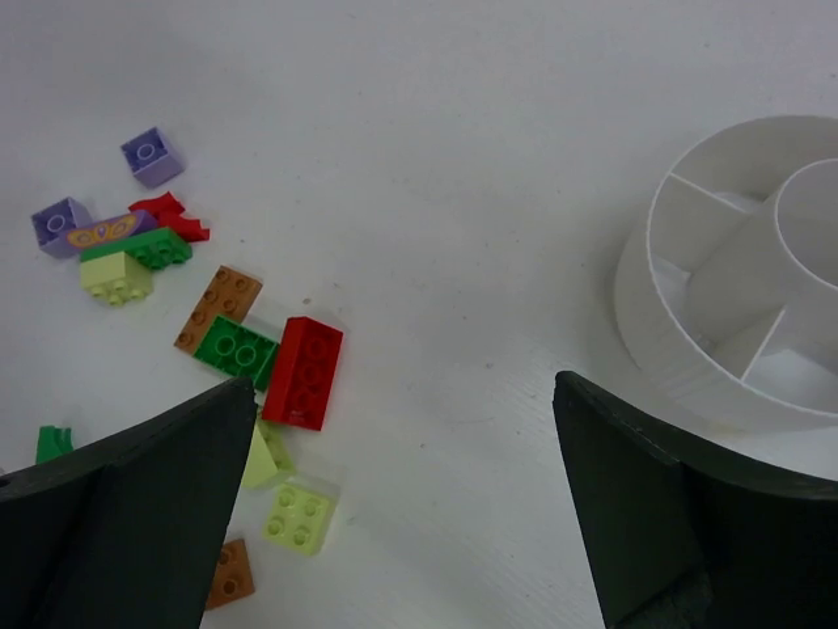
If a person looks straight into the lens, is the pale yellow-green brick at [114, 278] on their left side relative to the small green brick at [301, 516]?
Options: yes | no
no
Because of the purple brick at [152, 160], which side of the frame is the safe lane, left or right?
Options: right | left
right
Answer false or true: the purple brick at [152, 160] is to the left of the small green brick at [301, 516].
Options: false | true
true
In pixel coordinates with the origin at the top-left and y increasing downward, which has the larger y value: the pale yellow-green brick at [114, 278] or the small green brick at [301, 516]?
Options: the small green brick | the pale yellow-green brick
the small green brick
